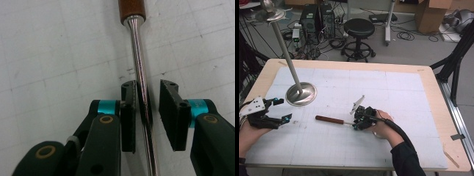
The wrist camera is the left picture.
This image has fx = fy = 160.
1. What's the distance to the thin metal shaft located at column 139, row 55 from the camera position? In metres, please. Answer in JSON.
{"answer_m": 0.092}
2. the camera and the surface at column 182, row 120 less than 0.035 m apart? Answer in JSON.
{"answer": false}
3. How far is it from the surface at column 170, row 64 over to the thin metal shaft located at column 139, row 55? In metres, please. Answer in JSON.
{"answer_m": 0.032}
